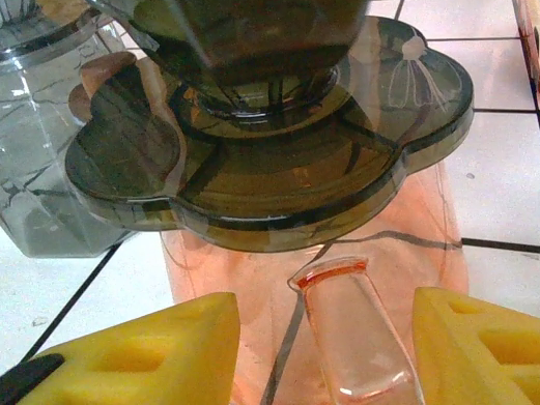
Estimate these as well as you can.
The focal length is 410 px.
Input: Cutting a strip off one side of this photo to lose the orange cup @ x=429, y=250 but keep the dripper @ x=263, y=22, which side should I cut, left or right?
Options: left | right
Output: right
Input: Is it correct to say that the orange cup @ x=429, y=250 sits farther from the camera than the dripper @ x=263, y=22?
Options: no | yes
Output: yes
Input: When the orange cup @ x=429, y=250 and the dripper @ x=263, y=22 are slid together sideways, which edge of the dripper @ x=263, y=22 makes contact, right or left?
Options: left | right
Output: right
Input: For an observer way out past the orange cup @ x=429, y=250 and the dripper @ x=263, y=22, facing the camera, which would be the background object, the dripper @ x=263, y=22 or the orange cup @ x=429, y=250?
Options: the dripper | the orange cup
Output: the dripper
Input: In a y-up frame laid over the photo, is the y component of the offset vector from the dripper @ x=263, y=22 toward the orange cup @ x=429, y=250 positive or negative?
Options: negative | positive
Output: negative
